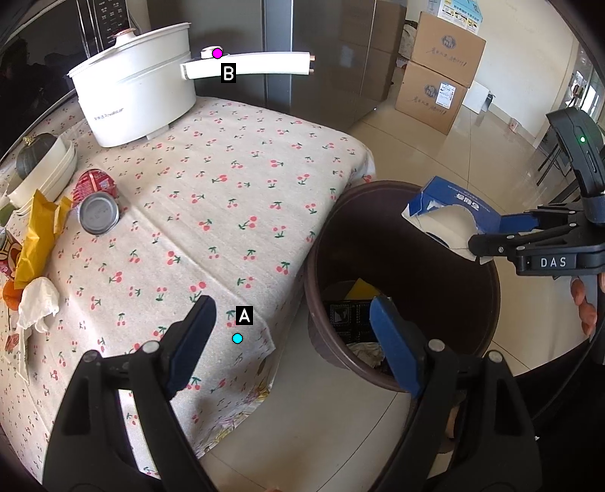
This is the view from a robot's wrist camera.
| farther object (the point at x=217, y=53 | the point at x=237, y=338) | point at x=217, y=53 |
